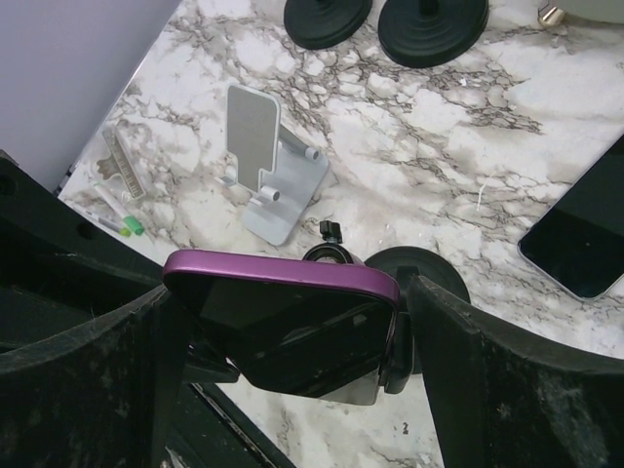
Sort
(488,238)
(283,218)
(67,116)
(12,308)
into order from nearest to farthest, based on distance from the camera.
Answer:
(12,308) → (488,238) → (283,218) → (67,116)

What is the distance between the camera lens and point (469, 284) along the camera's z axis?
331 millimetres

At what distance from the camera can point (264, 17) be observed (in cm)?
50.6

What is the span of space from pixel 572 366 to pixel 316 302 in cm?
6.9

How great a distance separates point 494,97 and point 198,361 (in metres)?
0.352

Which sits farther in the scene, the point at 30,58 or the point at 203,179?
the point at 30,58

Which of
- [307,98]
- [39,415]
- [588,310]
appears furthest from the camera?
[307,98]

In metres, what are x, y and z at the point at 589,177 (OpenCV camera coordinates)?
(0.223, -0.048, 0.307)

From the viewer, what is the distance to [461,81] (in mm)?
378

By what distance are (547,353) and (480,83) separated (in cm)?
36.2

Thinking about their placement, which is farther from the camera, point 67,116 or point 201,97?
point 67,116

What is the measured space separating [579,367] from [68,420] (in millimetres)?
93

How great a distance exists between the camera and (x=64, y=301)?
0.165 metres

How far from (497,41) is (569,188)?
16.8 centimetres

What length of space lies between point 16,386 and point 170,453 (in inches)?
16.20

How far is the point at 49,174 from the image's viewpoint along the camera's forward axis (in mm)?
615

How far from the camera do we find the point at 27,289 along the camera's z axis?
153 millimetres

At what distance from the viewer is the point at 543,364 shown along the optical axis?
0.064 m

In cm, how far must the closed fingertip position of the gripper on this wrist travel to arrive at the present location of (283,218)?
26.5

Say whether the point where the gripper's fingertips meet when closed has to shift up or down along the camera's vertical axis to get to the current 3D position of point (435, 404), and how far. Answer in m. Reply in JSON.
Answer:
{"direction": "down", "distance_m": 0.032}

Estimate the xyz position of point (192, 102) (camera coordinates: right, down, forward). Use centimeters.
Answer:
(-16.7, -18.3, 52.0)

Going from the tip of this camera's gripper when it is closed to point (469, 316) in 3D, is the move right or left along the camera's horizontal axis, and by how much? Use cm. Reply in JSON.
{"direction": "right", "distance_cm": 4.6}

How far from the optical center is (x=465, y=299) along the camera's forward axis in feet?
1.057

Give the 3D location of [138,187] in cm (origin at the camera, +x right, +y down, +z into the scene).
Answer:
(-23.9, -6.7, 51.6)

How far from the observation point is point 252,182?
36.2 centimetres

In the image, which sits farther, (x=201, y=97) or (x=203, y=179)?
(x=201, y=97)

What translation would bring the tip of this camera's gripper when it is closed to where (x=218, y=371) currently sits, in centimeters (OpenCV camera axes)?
(-3.5, 3.7, 1.1)
